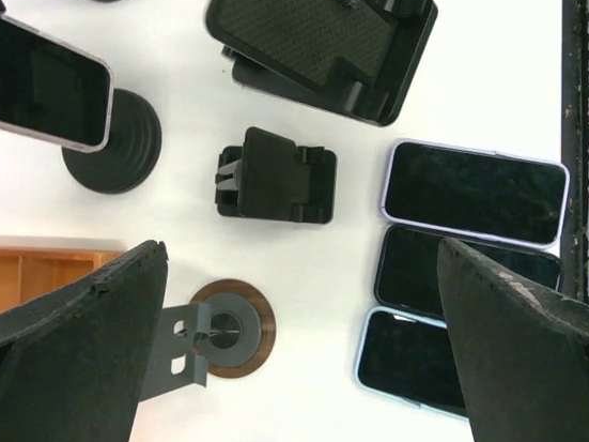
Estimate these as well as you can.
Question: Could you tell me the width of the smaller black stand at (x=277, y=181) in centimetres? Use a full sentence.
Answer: The smaller black stand at (x=277, y=181) has a width of 6.9 cm.

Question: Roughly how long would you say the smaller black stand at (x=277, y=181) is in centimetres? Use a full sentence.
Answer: Physically, the smaller black stand at (x=277, y=181) is about 10.7 cm in length.

